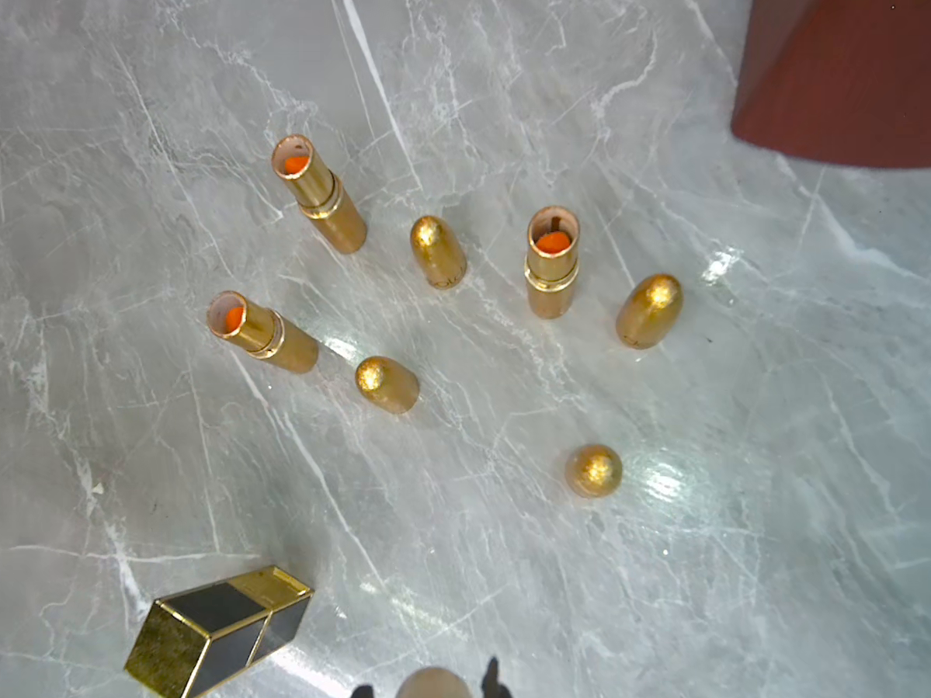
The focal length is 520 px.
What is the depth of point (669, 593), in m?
0.199
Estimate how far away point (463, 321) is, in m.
0.229
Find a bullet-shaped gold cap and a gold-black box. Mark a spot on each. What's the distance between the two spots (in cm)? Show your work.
Bullet-shaped gold cap: pixel (652, 307), depth ≈ 17.9 cm
Gold-black box: pixel (212, 628), depth ≈ 16.2 cm
Gap across the image ≈ 17.3 cm
Depth gap = 17.9 - 16.2 = 1.7 cm
Total distance = √(gap across the image² + depth gap²) = √(17.3² + 1.7²) = 17.4 cm
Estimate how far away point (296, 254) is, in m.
0.250
